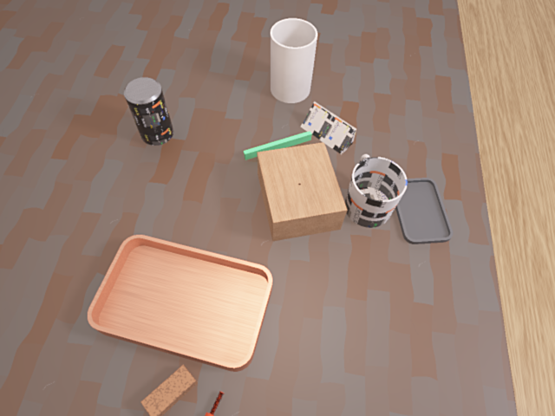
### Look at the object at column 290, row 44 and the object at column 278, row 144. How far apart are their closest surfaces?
9.9 cm

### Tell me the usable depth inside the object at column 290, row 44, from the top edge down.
13.8 cm

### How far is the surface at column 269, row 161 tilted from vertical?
90 deg

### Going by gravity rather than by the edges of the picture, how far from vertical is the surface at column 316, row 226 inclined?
0 deg

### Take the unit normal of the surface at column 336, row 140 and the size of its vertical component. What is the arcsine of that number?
40 deg

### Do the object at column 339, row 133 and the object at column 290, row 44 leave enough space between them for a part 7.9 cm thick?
no

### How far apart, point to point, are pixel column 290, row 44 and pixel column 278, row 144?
22.6 cm

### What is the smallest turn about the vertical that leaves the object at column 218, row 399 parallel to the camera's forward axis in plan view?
22 deg

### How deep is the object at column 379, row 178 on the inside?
8.7 cm

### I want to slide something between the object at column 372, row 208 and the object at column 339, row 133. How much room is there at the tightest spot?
6.7 cm

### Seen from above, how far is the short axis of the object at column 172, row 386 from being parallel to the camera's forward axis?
43 deg

